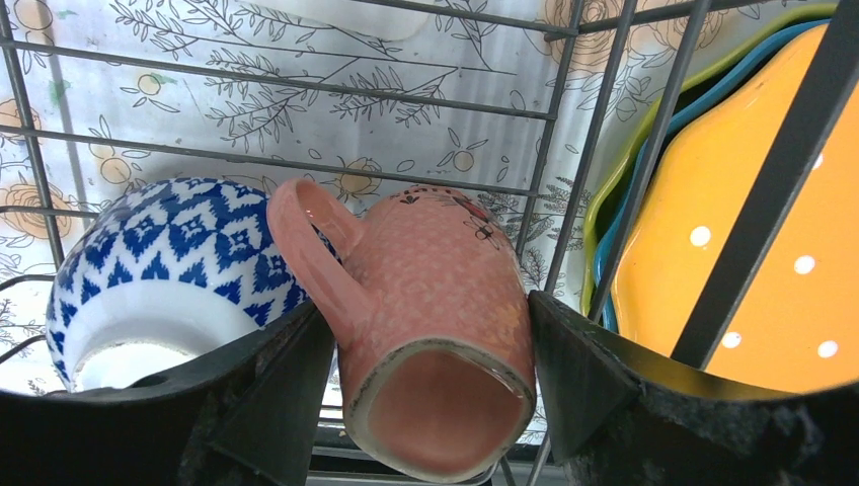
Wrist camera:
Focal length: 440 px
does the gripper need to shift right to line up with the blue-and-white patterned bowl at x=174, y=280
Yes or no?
No

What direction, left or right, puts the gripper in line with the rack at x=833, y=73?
Right

